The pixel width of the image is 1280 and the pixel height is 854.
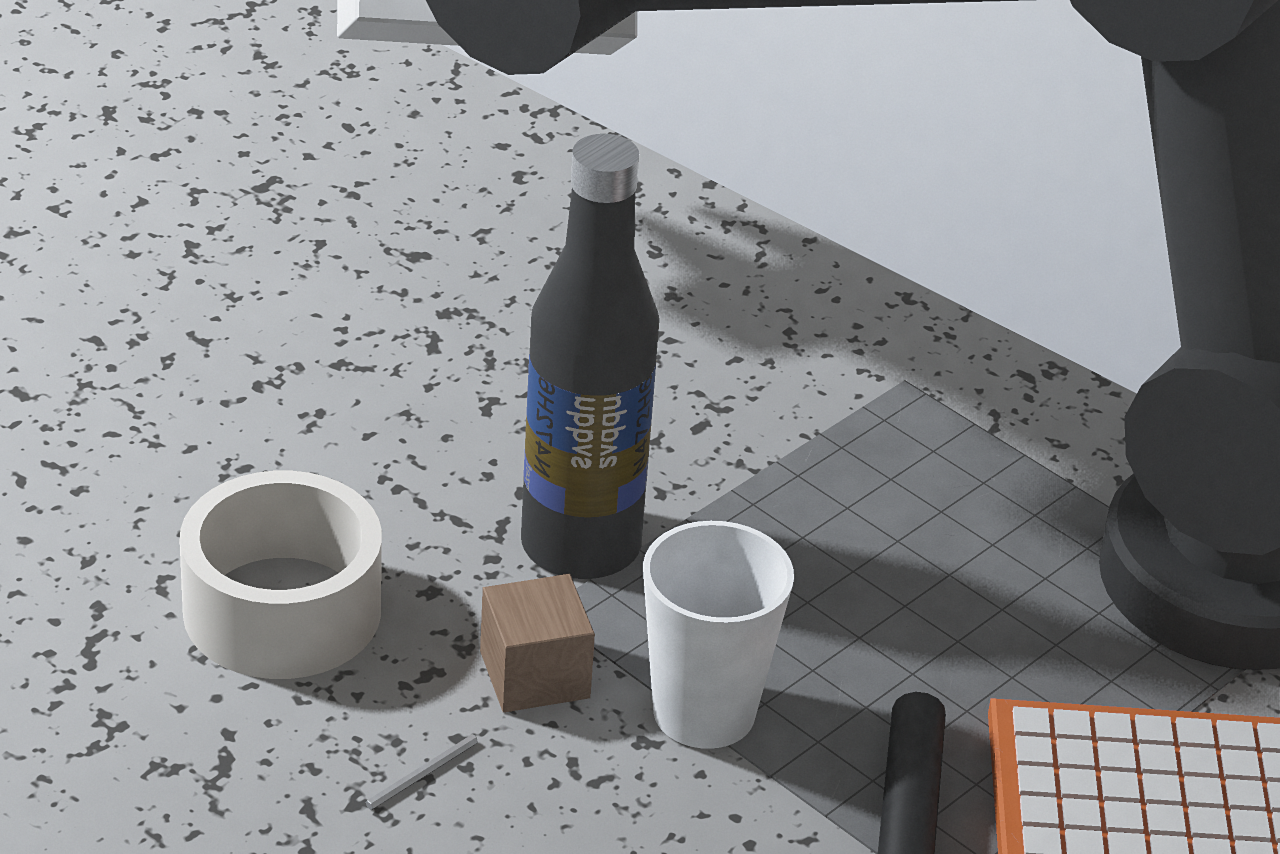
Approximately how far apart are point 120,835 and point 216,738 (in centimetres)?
7.2

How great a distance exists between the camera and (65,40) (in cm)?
188.1

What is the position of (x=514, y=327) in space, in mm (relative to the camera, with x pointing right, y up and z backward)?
(-67, 53, -1690)

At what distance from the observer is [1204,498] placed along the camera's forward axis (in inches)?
57.93

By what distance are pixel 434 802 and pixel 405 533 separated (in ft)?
0.60

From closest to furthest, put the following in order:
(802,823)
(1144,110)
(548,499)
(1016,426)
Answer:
(802,823) < (548,499) < (1016,426) < (1144,110)

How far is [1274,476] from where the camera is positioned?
4.722 ft

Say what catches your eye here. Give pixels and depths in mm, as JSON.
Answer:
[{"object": "cube", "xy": [536, 642], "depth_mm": 1440}]

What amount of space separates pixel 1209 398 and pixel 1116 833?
0.668 feet

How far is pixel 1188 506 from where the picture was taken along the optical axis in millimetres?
1480

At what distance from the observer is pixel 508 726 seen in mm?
1457

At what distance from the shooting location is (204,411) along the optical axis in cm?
162.0

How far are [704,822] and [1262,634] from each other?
28.9 cm

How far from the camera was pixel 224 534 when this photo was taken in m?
1.51

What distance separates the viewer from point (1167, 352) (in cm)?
196.1

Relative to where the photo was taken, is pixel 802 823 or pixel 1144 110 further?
pixel 1144 110

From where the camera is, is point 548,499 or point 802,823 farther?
point 548,499

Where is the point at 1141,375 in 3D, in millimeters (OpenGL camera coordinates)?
(316, 32, -1983)
